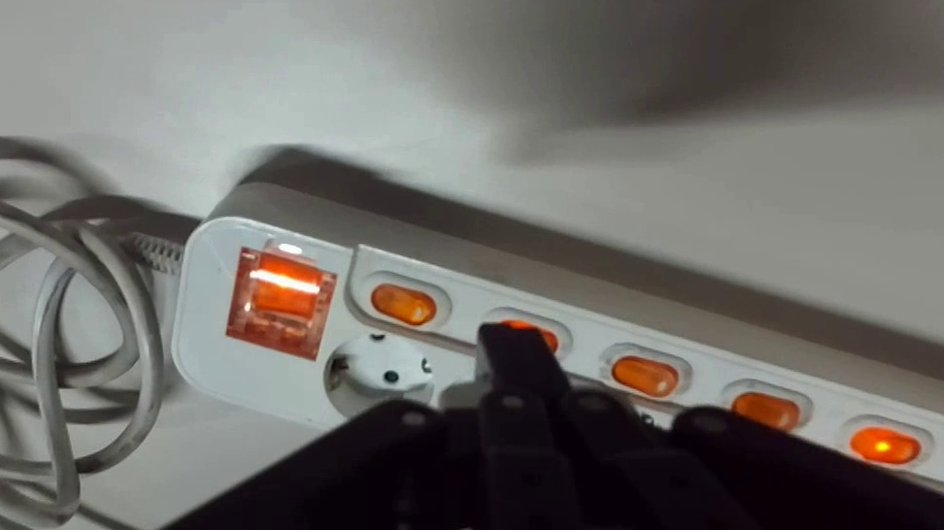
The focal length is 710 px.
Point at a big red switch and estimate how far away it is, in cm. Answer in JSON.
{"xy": [285, 292], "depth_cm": 23.9}
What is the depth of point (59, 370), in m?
0.31
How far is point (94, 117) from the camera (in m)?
0.26
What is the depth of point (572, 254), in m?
0.26
